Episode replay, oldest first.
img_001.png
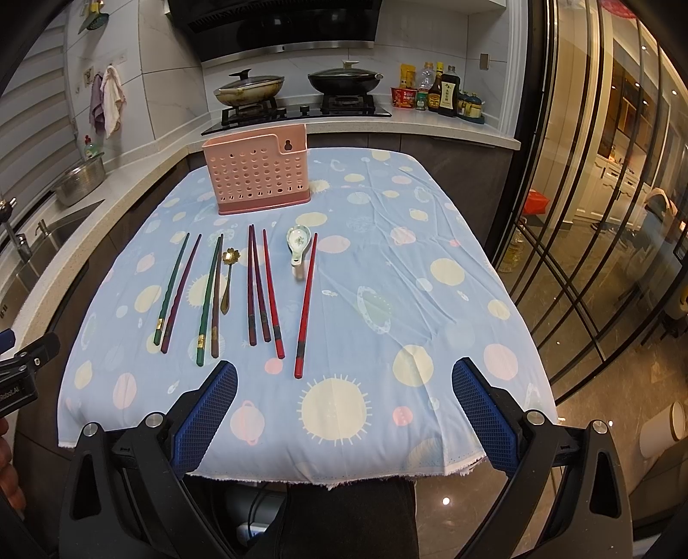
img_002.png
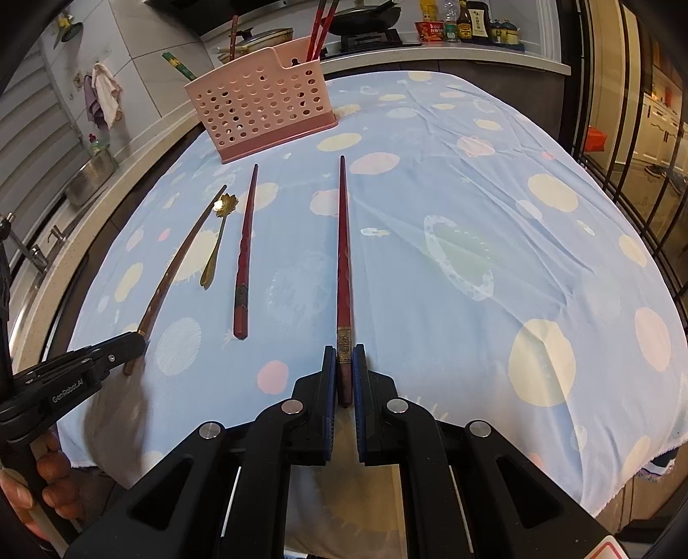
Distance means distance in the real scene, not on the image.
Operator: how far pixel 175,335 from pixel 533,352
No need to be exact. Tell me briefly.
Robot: Roughly 23 centimeters in a straight line.
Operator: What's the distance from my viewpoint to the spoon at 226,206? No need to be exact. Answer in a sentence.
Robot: It's roughly 24 centimeters from the lens.
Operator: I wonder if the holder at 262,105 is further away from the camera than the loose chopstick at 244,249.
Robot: yes
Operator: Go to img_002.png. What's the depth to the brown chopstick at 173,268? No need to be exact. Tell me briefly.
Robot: Roughly 22 centimeters from the viewpoint.
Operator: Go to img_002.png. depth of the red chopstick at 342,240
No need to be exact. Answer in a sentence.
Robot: The camera is 18 centimeters from the red chopstick at 342,240.
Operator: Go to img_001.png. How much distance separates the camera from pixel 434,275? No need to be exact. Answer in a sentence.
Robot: The camera is 35 centimeters from pixel 434,275.
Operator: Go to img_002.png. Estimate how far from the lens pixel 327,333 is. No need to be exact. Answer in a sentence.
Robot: That's 14 centimeters.
